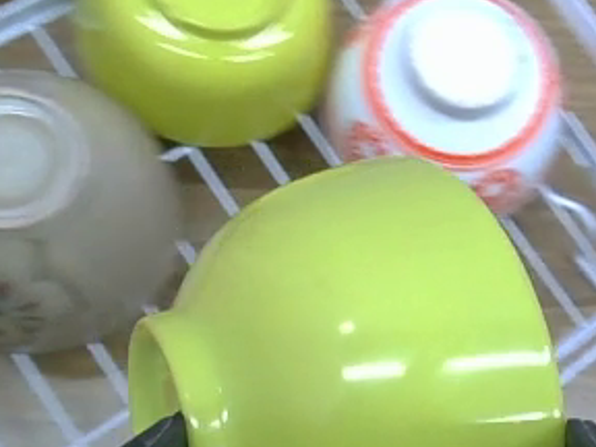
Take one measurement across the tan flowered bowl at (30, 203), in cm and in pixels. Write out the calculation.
Actual size: about 10.2 cm
Edges: (30, 73), (30, 350)
Size in pixels = 350 - 73 = 277 px
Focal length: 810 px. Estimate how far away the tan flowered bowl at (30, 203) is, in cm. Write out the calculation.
Distance = focal length * actual size / size in pixels = 810 * 10.2 / 277 = 29.8 cm
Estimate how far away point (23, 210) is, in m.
0.274
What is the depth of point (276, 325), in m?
0.140
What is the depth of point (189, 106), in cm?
33.3
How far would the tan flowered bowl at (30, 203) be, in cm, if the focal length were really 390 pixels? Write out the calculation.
Distance = focal length * actual size / size in pixels = 390 * 10.2 / 277 = 14.4 cm
